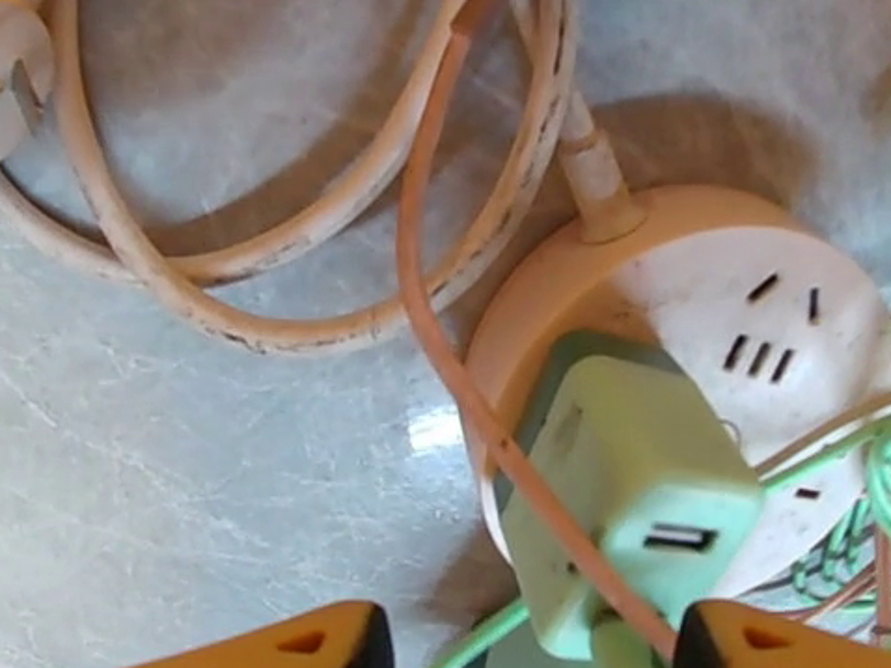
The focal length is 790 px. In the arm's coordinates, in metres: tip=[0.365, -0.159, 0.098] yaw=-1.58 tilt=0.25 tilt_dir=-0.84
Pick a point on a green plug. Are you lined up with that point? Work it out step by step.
Green plug: pixel (627, 508)
Where the gripper would land: (471, 387)
Offset right in the picture ~ 0.014 m
Offset up in the picture ~ 0.007 m, ignoring height (the point only appears below the landing spot because of the viewpoint)
Picture right, in the arm's axes = (cos(yaw), sin(yaw)) = (cos(-1.58), sin(-1.58)) = (-0.009, -1.000)
Picture up, in the arm's axes = (-sin(yaw), cos(yaw)) = (1.000, -0.009)
Move = offset right * picture right + offset up * picture up = 0.014 * (-0.009, -1.000) + 0.007 * (1.000, -0.009) = (0.007, -0.014) m
New position = tip + move = (0.365, -0.159) + (0.007, -0.014) = (0.372, -0.173) m
Distance to move = sqrt(0.007**2 + (-0.014)**2) = 0.016 m
Lined up (within 0.02 m)? 0.016 < 0.02, so yes
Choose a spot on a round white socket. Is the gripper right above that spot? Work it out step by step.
Round white socket: pixel (787, 288)
Where the gripper would land: (471, 387)
Offset right in the picture ~ 0.062 m
Offset up in the picture ~ 0.018 m
Picture right, in the arm's axes = (cos(yaw), sin(yaw)) = (cos(-1.58), sin(-1.58)) = (-0.009, -1.000)
Picture up, in the arm's axes = (-sin(yaw), cos(yaw)) = (1.000, -0.009)
Move = offset right * picture right + offset up * picture up = 0.062 * (-0.009, -1.000) + 0.018 * (1.000, -0.009) = (0.017, -0.062) m
New position = tip + move = (0.365, -0.159) + (0.017, -0.062) = (0.382, -0.221) m
Distance to move = sqrt(0.017**2 + (-0.062)**2) = 0.064 m
Lined up (within 0.02 m)? 0.064 >= 0.02, so no
